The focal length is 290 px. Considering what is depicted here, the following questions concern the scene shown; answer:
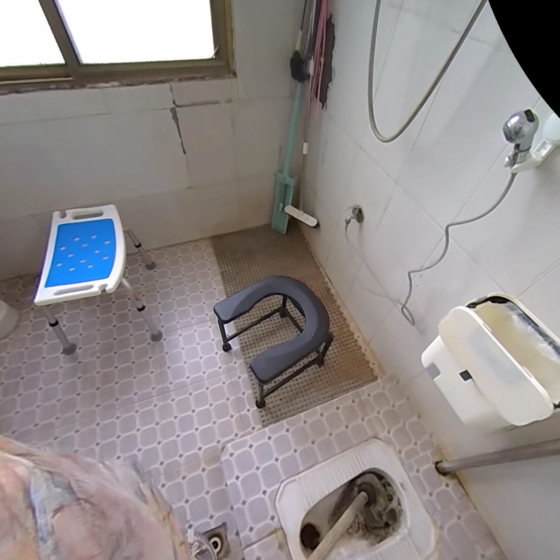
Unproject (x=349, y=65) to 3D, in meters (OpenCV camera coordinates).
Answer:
(0.292, -0.897, 1.207)

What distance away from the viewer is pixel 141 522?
23.3 centimetres

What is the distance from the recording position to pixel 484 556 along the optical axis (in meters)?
0.94

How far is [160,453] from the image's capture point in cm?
116.0

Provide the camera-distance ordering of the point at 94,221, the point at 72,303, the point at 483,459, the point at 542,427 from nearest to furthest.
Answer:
the point at 542,427 → the point at 483,459 → the point at 94,221 → the point at 72,303

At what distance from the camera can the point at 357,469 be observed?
1084 mm

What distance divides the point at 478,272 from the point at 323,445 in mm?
821

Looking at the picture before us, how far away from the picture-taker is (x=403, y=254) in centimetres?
108.8

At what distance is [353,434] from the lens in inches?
45.11

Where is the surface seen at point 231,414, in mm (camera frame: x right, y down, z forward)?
(-211, 586, 1258)

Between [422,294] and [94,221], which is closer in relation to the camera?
[422,294]

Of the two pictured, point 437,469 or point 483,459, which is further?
point 437,469

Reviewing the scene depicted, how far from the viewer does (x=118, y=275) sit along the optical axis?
3.742 feet

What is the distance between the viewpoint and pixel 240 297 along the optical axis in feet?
3.72

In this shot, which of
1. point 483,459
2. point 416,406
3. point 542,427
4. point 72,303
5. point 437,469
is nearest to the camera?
point 542,427

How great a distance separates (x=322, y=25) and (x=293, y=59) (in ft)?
0.55

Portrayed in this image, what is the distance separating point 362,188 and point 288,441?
1.08 metres

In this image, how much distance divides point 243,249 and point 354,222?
79.7 centimetres

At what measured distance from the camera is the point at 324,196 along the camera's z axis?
1.51 meters

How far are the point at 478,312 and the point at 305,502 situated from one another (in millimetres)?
848

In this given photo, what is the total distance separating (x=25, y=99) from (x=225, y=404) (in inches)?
59.07

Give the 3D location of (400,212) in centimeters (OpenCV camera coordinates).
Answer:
(43.1, -24.0, 103.4)

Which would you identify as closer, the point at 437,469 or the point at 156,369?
the point at 437,469
